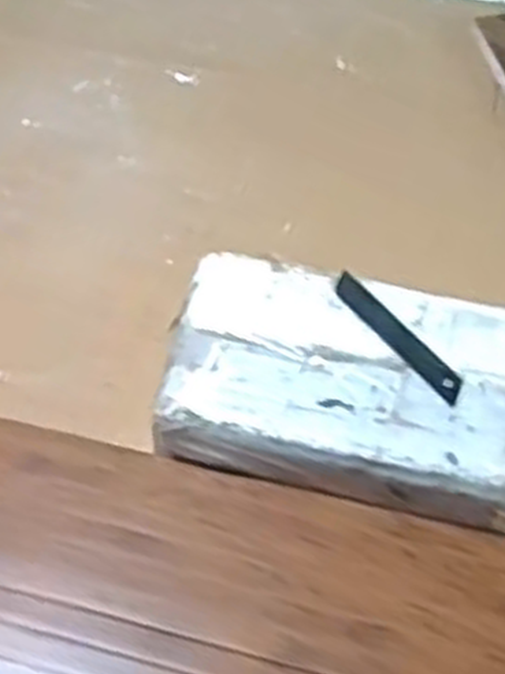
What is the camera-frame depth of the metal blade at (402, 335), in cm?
57.6
